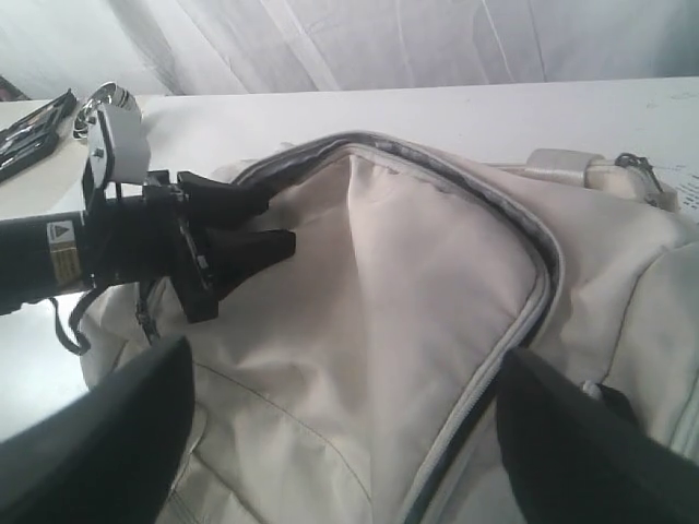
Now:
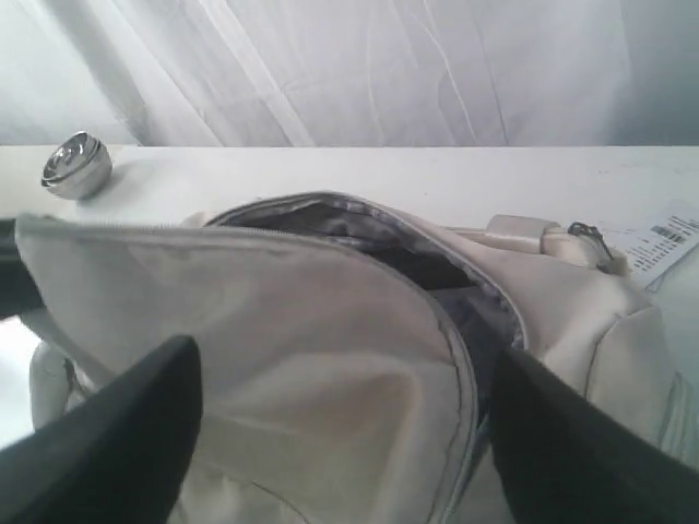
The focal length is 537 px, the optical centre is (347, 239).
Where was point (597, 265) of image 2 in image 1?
[645, 199]
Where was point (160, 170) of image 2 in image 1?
[188, 119]
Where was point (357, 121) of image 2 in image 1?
[387, 62]
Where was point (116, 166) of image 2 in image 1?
[145, 116]
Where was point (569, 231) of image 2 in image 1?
[616, 163]
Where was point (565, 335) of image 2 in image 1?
[608, 269]
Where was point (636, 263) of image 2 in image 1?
[685, 200]
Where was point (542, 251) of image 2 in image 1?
[586, 185]
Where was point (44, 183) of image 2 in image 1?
[76, 135]
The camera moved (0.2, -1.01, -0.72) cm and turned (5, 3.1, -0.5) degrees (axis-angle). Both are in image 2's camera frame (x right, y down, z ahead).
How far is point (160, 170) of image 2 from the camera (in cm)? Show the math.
Match in image 1: (188, 119)
Lens distortion: small
Without the rotation = (188, 119) rotated by (-5, -3.1, 0.5) degrees = (159, 164)
Shift in y = 164 − 170 = -6 px, too small to triangulate
Depth by eye ≈ 106.8 cm
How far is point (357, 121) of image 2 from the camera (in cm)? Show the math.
Match in image 1: (387, 62)
Lens distortion: small
Without the rotation = (387, 62) rotated by (-5, -3.1, 0.5) degrees = (359, 113)
Shift in y = 113 − 121 = -8 px, too small to triangulate
Depth by eye ≈ 87.1 cm
